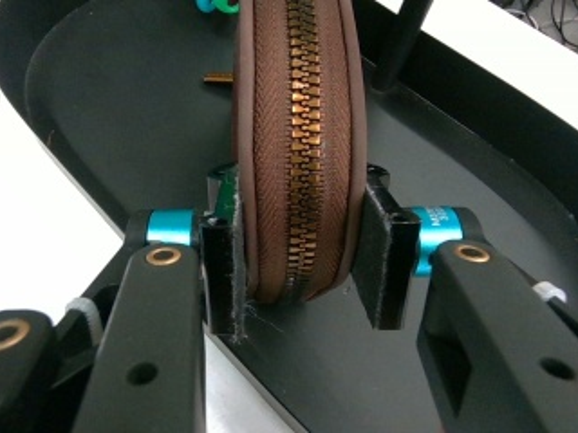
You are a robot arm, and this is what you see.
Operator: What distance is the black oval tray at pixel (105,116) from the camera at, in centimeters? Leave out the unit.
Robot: 17.2
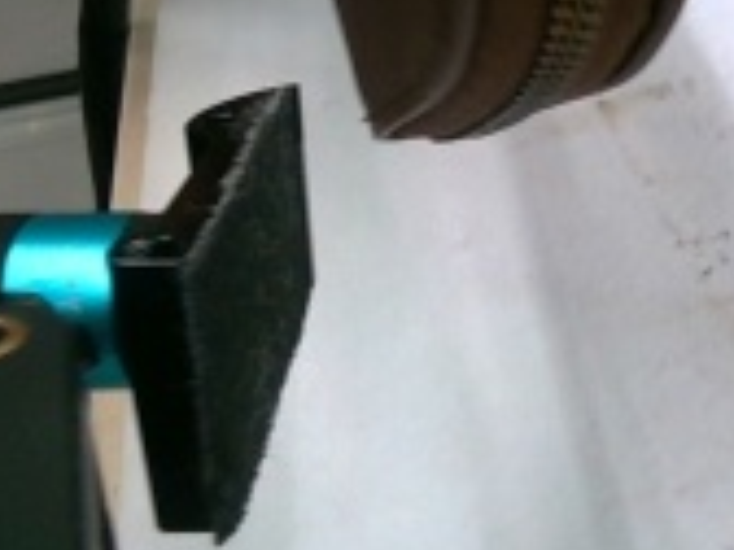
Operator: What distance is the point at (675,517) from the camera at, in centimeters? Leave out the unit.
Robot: 18.5
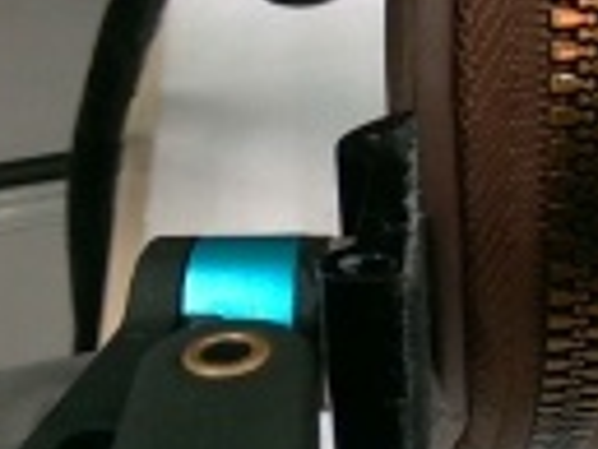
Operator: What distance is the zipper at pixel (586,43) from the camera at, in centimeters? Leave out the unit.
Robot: 8.7
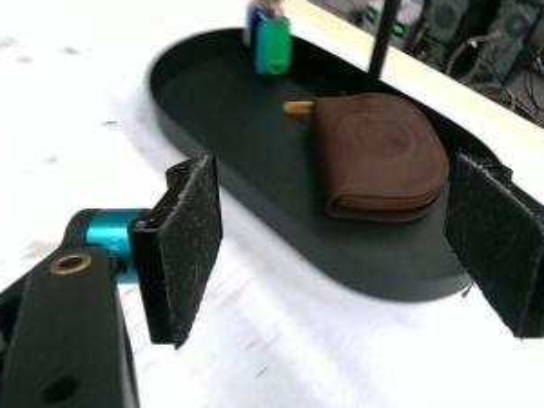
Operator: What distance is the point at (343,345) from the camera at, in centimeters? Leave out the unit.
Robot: 20.6
